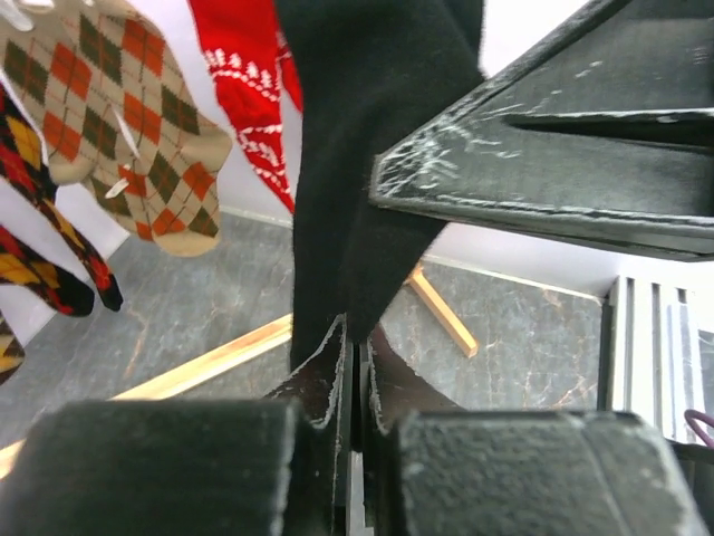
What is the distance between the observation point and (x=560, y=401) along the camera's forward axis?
47.9cm

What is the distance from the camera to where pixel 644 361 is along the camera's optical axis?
500mm

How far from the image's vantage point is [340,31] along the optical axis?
0.129m

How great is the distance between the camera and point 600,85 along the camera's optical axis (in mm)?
93

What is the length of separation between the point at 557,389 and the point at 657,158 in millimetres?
458

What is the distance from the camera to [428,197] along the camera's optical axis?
0.105 meters

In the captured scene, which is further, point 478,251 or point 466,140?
point 478,251

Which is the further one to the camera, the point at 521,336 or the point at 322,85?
the point at 521,336

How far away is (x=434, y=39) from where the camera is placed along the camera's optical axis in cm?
12.0

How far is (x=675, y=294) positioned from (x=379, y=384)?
2.005 feet

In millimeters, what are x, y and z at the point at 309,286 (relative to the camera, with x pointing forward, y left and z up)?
(154, 19, -6)

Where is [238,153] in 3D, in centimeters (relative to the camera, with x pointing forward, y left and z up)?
(64.3, 18.5, 17.1)

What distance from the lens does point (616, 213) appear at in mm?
87

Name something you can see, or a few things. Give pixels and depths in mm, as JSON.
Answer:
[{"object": "tan argyle sock", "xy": [123, 123], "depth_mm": 411}, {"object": "black sock", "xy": [368, 145], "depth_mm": 130}, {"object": "red sock", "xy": [251, 101], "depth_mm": 379}]

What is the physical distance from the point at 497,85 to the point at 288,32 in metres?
0.070

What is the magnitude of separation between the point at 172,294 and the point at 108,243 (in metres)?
0.163

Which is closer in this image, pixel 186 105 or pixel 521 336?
pixel 186 105

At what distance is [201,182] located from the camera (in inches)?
18.19
